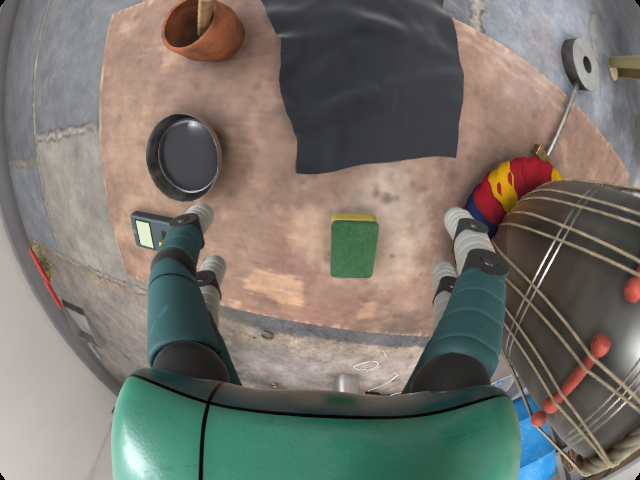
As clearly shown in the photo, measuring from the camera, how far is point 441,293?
0.114m

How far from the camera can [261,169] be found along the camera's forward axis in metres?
0.314

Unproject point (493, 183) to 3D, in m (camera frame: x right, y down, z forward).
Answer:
(0.235, -0.076, 0.257)

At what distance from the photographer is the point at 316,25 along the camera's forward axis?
0.210 m

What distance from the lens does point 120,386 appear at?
3.555 feet

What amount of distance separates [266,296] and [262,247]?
0.358ft

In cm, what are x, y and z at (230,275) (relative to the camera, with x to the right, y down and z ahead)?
(-16.4, 6.5, 41.3)

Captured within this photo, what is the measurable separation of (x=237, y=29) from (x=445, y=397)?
33.3cm

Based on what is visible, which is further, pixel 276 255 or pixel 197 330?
pixel 276 255

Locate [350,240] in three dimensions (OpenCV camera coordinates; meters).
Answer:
(0.042, 0.001, 0.325)

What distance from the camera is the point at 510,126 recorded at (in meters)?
0.248

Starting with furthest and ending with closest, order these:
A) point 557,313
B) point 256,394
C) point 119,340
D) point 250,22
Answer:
point 119,340 > point 250,22 > point 557,313 > point 256,394

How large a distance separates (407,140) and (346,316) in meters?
0.332

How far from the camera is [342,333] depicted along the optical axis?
49.0cm

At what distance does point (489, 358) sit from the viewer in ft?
0.127

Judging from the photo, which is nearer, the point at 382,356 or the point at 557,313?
the point at 557,313

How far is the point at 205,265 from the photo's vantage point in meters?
0.135

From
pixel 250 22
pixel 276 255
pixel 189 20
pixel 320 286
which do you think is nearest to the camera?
pixel 189 20

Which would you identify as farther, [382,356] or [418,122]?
[382,356]

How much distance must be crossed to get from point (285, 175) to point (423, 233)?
22.5 cm

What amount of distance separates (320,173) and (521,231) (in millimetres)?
256

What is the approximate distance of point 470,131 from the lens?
264 mm

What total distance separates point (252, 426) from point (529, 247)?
10.25 inches
